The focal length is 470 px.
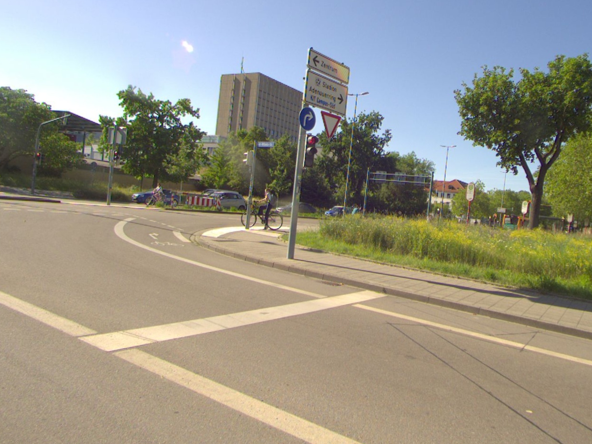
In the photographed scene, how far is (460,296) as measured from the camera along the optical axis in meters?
9.32

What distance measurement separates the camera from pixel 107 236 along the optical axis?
1379 centimetres

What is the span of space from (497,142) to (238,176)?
51.2m

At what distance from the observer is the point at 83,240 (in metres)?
12.4

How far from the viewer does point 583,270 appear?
1128 centimetres

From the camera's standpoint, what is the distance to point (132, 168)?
5699 cm

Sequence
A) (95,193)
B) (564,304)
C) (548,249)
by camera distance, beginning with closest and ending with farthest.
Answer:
(564,304)
(548,249)
(95,193)

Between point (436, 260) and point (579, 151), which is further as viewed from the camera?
point (579, 151)

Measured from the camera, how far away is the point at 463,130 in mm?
25397

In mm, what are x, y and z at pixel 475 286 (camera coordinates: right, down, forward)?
(4232, 1461, 10614)

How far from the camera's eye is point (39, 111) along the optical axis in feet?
136

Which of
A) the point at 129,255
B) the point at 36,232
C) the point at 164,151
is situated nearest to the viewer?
the point at 129,255

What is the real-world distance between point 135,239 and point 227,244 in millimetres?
2571

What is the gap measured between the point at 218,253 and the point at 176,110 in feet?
157

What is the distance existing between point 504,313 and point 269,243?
8.58 metres

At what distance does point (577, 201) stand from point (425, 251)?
1816 inches

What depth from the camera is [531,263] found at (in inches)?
474

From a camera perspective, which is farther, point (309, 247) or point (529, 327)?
point (309, 247)

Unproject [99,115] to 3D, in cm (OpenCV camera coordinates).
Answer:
(-2097, -1106, 5251)

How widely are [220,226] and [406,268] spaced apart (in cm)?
994

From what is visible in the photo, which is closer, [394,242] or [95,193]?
[394,242]

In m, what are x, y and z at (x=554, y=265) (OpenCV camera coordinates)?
(6.85, 1.12, 11.75)

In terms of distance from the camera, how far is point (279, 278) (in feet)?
32.9
